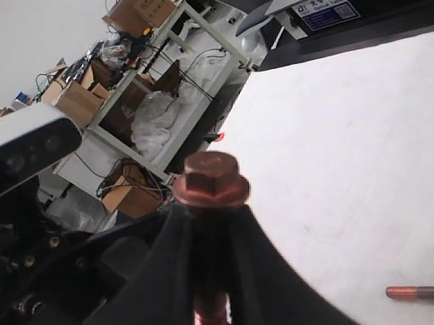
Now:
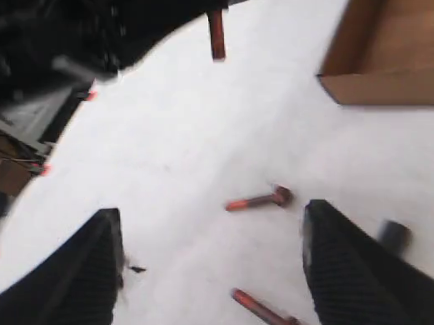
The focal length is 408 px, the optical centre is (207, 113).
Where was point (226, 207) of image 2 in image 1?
[384, 291]
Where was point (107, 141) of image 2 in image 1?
hidden
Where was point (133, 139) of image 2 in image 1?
[265, 189]
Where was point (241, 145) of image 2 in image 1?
[400, 214]
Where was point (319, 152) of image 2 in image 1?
out of view
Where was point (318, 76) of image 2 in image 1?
out of view
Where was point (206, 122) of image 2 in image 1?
[352, 179]
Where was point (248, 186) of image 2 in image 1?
[413, 268]
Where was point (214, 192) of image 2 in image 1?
[366, 268]
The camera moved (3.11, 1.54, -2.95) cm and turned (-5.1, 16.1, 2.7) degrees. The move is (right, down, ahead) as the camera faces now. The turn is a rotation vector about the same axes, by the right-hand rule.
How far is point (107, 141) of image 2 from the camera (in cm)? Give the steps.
In image 1: hidden, so can't triangulate
Estimated depth ≈ 64.5 cm
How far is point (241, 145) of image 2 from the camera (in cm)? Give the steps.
In image 1: (400, 214)
Lens distortion: small
Corrected for the turn = (400, 214) rotated by (5.1, -16.1, -2.7) degrees = (274, 163)
Shift in x = 274 − 241 = 33 px
Pixels from centre = 274 − 207 = 67 px
Depth = (focal length × move right − pixels from centre × move ahead) ÷ shift = (408 × 3.11 − 67 × (-2.95)) ÷ 33 = (1268.88 − (-197.65)) ÷ 33 = 1466.53 ÷ 33 = 44.4 cm
